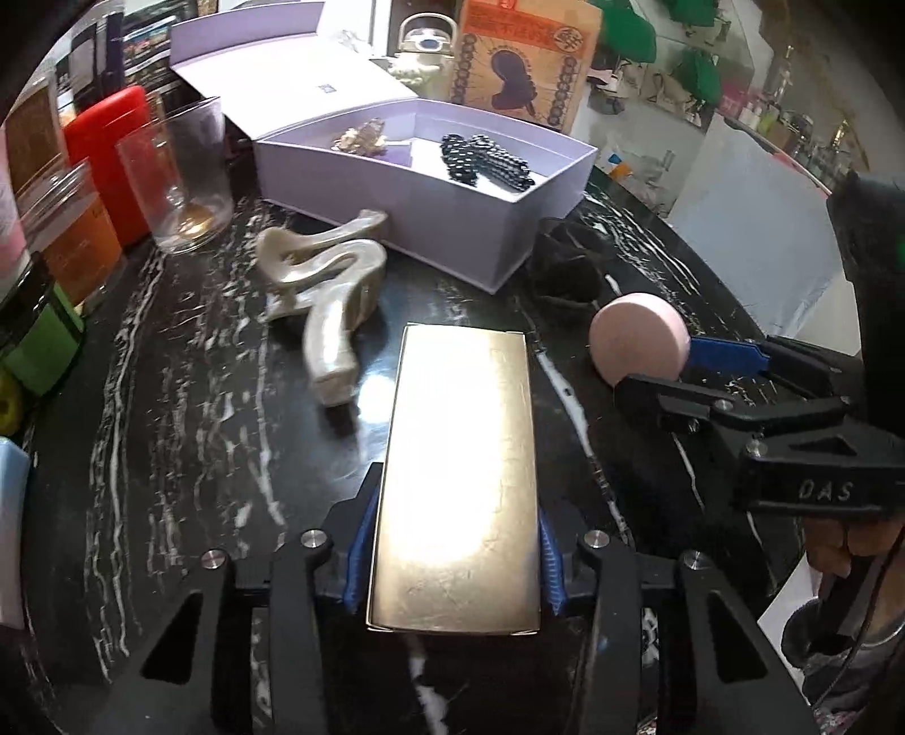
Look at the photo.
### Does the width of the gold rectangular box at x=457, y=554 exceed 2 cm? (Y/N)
Y.

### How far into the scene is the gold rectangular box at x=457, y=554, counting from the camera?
80 mm.

